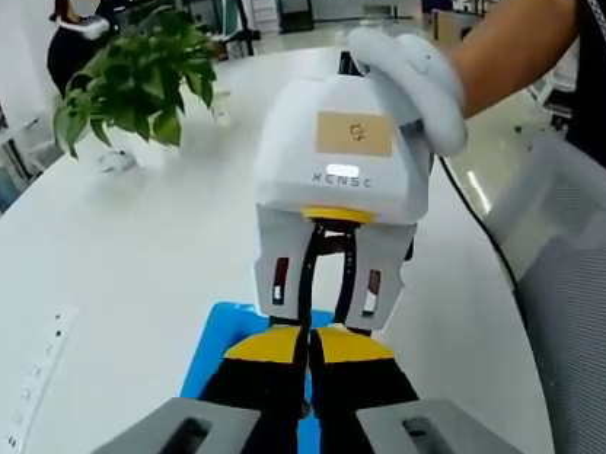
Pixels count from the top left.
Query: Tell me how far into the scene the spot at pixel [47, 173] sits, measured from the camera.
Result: 755 millimeters.
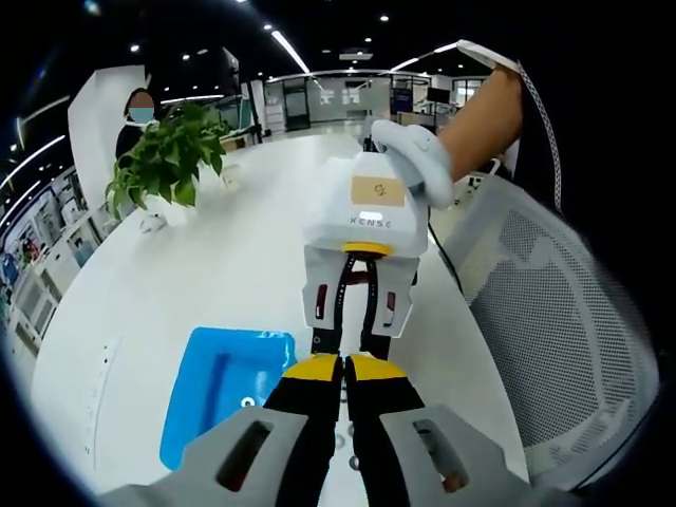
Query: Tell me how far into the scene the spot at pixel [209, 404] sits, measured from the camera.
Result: 169 millimeters.
